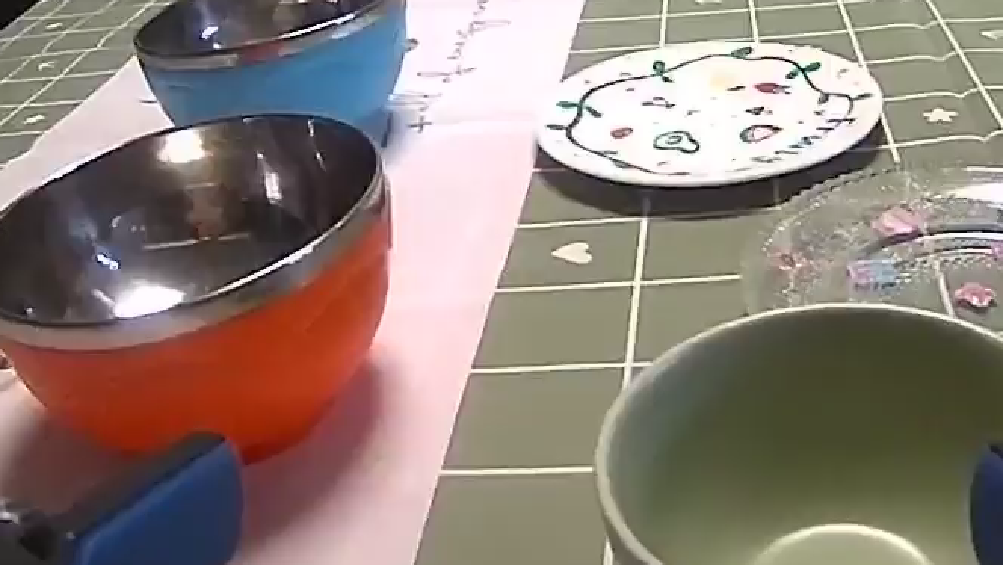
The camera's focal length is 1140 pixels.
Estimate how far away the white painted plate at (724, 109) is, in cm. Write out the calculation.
Physical size ≈ 14.3 cm
Edges: (547, 113), (881, 113)
Size in pixels = 881 - 547 = 334 px
Depth = focal length × physical size / size in pixels = 1140 × 14.3 / 334 = 48.8 cm
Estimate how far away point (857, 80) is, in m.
0.49
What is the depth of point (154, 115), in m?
0.59
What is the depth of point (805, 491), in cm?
25.6
